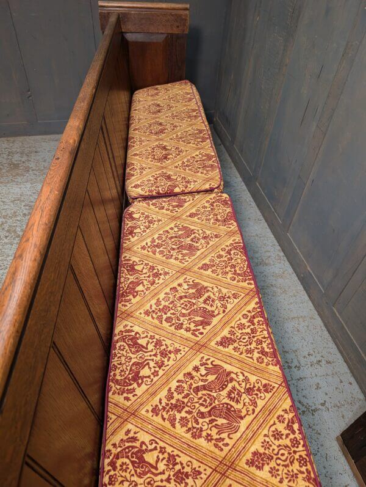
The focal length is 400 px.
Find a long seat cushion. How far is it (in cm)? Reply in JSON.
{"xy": [196, 359], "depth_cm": 86.3}
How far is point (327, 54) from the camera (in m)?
1.201
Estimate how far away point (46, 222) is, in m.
0.609
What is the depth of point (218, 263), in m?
1.071
